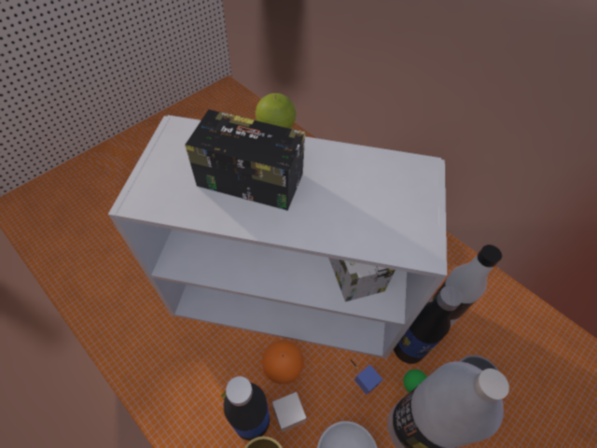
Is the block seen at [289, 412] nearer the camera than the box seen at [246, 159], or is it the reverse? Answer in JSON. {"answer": "box"}
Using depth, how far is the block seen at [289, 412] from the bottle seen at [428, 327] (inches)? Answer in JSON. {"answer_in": 10}
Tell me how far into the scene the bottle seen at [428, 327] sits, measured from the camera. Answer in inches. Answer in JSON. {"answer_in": 24}
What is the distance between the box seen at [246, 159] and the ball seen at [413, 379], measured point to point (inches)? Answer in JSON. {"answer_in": 19}
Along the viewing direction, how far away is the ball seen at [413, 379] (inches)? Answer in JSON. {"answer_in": 27}
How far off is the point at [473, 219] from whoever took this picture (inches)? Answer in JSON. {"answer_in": 80}
